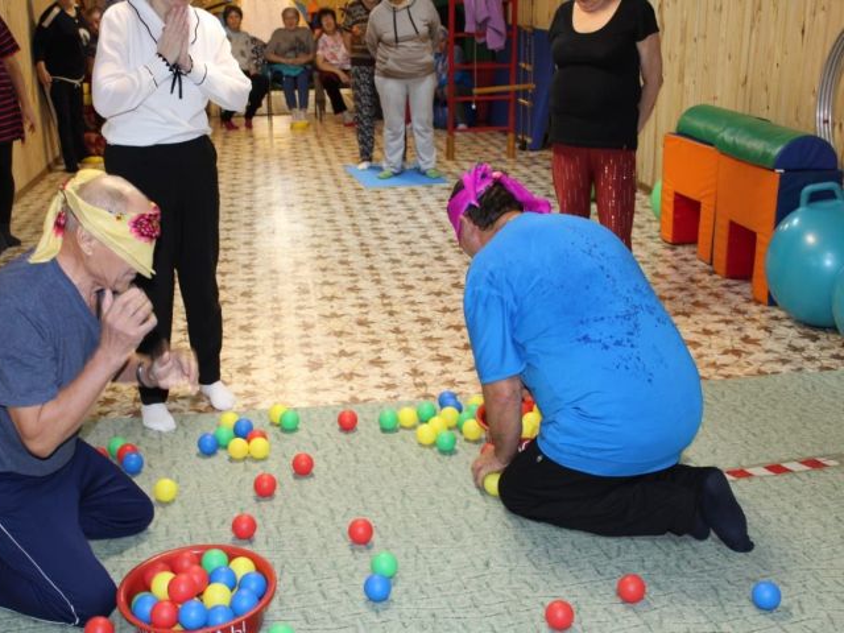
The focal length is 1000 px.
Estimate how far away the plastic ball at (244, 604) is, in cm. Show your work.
Opposite edges: (232, 612), (254, 593)
True size: about 7.1 cm
Size in pixels = sqrt((254 - 232)^2 + (612 - 593)^2) = 29 px
Depth = focal length * true size / size in pixels = 1000 * 7.1 / 29 = 244.8 cm
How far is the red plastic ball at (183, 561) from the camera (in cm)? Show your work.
Opposite edges: (171, 568), (200, 554)
True size: about 8.5 cm
Size in pixels = sqrt((200 - 171)^2 + (568 - 554)^2) = 32 px
Depth = focal length * true size / size in pixels = 1000 * 8.5 / 32 = 265.6 cm
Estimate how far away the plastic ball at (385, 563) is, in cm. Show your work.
Opposite edges: (370, 565), (398, 565)
True size: about 7.5 cm
Size in pixels = 398 - 370 = 28 px
Depth = focal length * true size / size in pixels = 1000 * 7.5 / 28 = 267.9 cm
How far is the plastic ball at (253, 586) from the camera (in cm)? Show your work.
Opposite edges: (240, 578), (265, 592)
True size: about 7.4 cm
Size in pixels = sqrt((265 - 240)^2 + (592 - 578)^2) = 29 px
Depth = focal length * true size / size in pixels = 1000 * 7.4 / 29 = 255.2 cm
